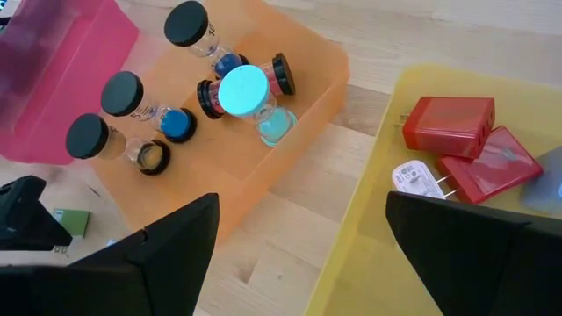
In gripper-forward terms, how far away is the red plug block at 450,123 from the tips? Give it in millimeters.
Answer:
115 millimeters
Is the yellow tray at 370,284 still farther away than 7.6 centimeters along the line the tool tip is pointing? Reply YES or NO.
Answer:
YES
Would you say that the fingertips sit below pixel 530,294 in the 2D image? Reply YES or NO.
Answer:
NO
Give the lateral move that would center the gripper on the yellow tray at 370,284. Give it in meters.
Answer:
Right 0.070 meters
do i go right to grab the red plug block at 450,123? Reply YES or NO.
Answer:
YES
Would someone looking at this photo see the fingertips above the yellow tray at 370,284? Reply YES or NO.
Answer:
YES
